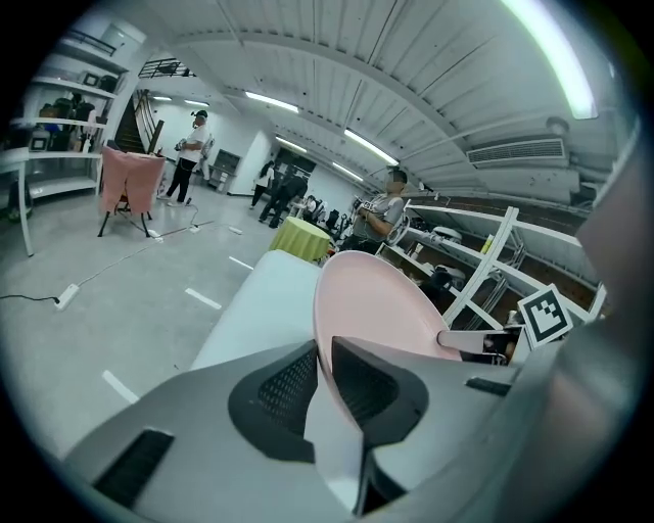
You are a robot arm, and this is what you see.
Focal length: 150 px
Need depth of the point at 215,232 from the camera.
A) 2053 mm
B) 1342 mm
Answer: A
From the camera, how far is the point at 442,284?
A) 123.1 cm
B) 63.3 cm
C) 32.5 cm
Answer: A
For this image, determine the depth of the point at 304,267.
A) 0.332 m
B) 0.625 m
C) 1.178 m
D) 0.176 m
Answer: B
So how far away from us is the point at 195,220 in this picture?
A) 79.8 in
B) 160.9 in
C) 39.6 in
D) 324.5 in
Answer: A
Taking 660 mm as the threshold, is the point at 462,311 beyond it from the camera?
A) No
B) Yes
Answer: B
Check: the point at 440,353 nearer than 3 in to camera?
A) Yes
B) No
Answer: B
